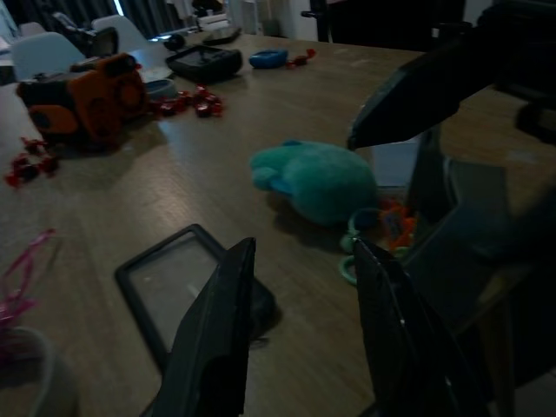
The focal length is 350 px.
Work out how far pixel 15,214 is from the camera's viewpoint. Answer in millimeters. 345 millimeters or so.
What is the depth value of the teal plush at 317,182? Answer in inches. That's 8.9 inches.
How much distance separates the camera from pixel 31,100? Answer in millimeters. That's 426 millimeters.
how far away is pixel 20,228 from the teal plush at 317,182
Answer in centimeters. Looks like 28.7 centimeters.
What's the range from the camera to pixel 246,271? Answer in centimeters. Roughly 9.0 centimeters.
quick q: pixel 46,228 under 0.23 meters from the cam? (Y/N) N
